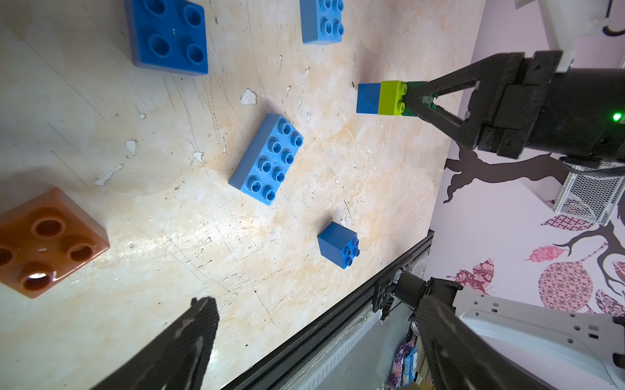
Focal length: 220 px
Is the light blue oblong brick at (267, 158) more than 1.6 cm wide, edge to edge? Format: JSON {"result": true}
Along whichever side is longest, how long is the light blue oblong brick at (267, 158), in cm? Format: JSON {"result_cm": 6.2}
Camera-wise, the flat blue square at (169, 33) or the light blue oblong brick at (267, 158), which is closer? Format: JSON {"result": "flat blue square"}
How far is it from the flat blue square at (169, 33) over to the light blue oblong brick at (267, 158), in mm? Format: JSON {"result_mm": 86}
